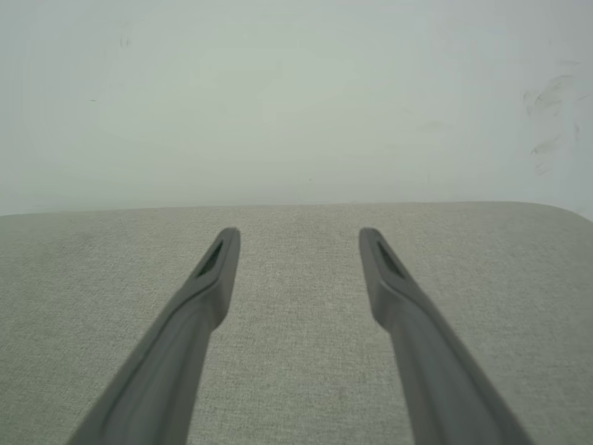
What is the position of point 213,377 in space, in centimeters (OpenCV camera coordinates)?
(-6.3, 11.6, 22.6)

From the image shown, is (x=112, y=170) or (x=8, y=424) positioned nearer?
(x=8, y=424)

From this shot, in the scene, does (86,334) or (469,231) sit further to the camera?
(469,231)

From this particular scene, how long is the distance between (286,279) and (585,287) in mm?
290

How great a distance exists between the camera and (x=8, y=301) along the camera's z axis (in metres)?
0.311

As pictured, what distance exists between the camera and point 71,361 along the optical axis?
0.244 meters

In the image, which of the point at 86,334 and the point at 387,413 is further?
the point at 86,334

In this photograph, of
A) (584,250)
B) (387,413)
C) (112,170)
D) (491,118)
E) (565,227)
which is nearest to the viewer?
(387,413)

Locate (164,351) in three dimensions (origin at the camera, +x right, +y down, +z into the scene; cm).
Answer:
(-2.9, 2.8, 6.5)

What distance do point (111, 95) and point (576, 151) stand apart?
89.1 centimetres

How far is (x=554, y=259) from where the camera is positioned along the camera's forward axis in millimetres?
318

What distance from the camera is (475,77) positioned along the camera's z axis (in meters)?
0.502

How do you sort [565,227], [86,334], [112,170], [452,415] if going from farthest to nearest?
[112,170] → [565,227] → [86,334] → [452,415]

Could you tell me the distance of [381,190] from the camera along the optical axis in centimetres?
62.1

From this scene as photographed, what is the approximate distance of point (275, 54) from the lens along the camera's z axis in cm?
51.1

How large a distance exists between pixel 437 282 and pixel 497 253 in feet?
0.309

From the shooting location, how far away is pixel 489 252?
33.2 cm

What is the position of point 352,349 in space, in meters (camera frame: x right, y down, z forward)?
(0.044, 0.100, 0.237)

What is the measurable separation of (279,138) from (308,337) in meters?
0.423

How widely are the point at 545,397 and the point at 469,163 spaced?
0.472 meters

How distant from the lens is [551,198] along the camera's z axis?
59.8 centimetres

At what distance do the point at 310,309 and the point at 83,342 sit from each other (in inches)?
7.99

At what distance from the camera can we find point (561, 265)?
1.009ft
